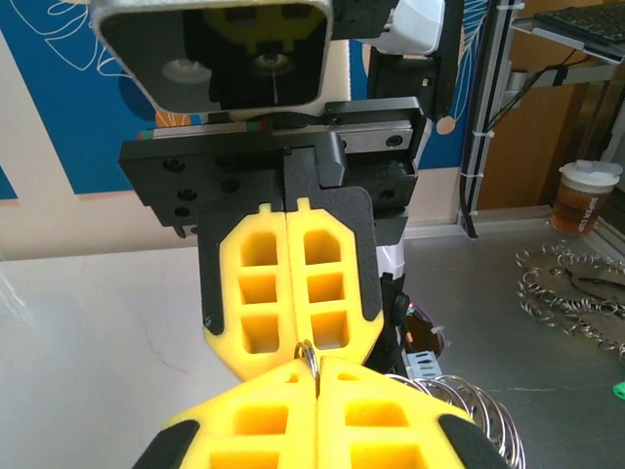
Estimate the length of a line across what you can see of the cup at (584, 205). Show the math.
Real span ≈ 14.6 cm
Edge pixels: (579, 235), (592, 161)
Span in the image = √((592 - 579)² + (235 - 161)²) = 75 px
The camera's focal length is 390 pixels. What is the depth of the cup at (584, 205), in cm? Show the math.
Depth = focal length × real span / span in the image = 390 × 14.6 / 75 = 75.9 cm
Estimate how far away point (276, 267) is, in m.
0.11
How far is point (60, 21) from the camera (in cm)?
59.5
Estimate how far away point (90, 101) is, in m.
0.66
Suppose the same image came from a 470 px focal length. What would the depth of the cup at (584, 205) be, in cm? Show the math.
Depth = focal length × real span / span in the image = 470 × 14.6 / 75 = 91.5 cm
